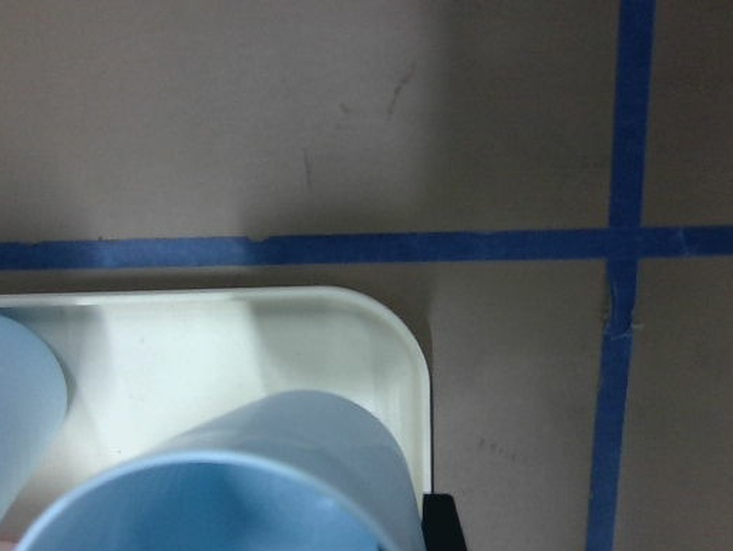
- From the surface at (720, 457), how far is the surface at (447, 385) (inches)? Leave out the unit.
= 4.0
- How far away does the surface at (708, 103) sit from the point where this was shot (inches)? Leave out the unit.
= 7.9
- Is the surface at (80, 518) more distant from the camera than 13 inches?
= No
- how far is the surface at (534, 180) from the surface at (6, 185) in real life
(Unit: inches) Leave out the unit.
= 6.7
